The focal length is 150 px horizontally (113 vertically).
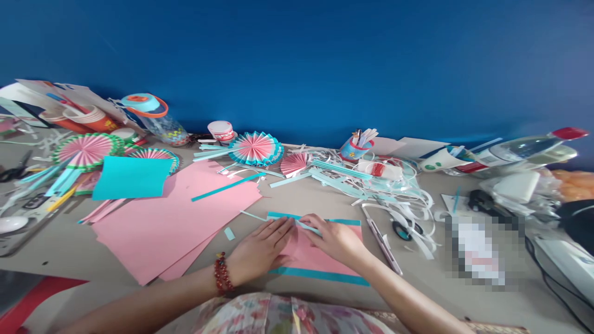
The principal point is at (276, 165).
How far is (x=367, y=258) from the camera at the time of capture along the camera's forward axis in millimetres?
238

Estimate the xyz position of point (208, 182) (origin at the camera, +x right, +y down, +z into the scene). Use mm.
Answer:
(-188, 62, 399)

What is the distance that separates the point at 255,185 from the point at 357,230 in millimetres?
272

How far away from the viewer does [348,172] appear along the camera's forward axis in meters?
0.421

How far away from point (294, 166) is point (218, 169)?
0.225 m

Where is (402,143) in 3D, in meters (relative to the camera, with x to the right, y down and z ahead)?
(0.352, -0.080, 0.408)

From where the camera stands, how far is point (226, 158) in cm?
46.2

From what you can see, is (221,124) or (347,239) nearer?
(347,239)

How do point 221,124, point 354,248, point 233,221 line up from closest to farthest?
point 354,248 < point 233,221 < point 221,124

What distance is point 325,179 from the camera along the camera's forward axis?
0.425 metres

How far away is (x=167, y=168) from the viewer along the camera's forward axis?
0.402 m

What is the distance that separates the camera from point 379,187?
414 millimetres

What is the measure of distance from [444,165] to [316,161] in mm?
369

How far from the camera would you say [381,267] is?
0.774 feet

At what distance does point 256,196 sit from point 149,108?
0.382 meters

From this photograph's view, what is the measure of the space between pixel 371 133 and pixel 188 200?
1.728 ft

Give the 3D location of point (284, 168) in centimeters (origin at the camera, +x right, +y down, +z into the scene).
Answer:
(2.4, 1.3, 43.2)

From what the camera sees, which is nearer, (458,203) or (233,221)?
(233,221)

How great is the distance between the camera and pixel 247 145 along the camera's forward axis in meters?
0.413

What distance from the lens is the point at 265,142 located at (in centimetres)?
41.6

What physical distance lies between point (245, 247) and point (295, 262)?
0.363 feet

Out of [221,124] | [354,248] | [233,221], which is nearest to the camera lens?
[354,248]

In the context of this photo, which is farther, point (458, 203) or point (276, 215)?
point (458, 203)
